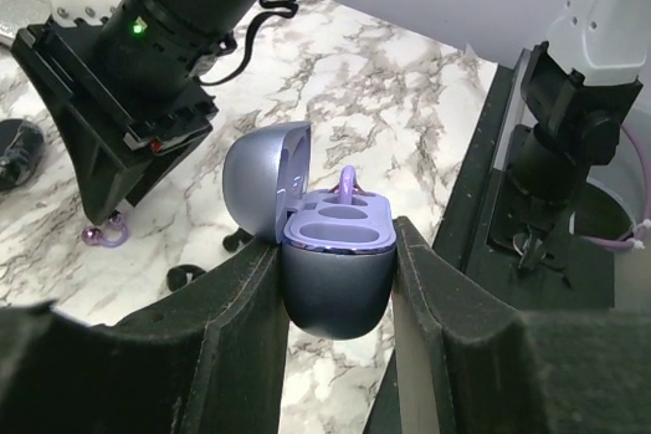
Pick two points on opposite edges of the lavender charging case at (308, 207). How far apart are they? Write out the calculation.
True size: about 5.2 cm
Endpoints: (263, 128), (376, 323)
Size in the image = sqrt((376 - 263)^2 + (323 - 128)^2) = 225 px
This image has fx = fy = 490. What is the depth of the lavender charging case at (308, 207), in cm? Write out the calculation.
Distance = focal length * true size / size in the image = 490 * 5.2 / 225 = 11.3 cm
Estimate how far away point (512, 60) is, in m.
0.726
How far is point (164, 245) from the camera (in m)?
0.351
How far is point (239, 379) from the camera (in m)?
0.083
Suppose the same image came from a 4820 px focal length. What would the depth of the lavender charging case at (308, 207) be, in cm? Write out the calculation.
Distance = focal length * true size / size in the image = 4820 * 5.2 / 225 = 111.4 cm
